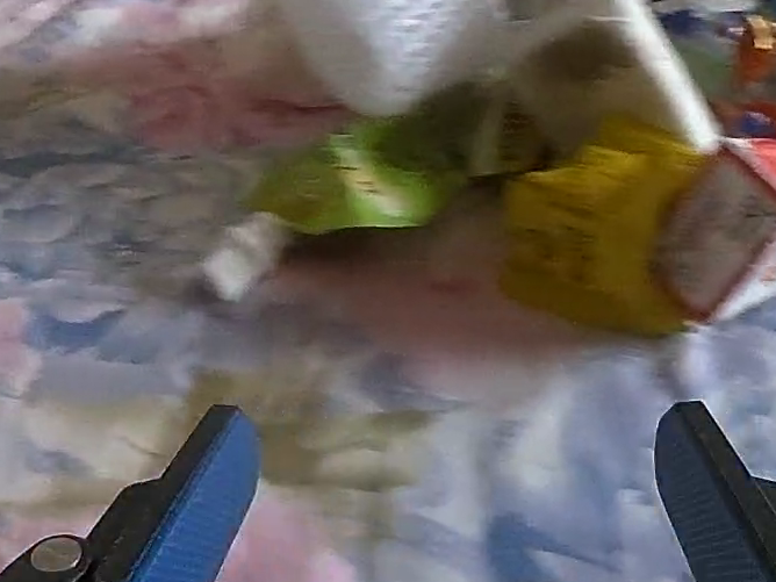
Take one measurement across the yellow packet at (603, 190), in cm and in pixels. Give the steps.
Actual span ≈ 6.7 cm
Edge pixels: (586, 324), (613, 117)
Apparent span = √((613 − 586)² + (324 − 117)²) = 209 px
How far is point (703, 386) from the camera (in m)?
0.21
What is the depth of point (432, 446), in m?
0.19
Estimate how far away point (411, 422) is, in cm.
19.2
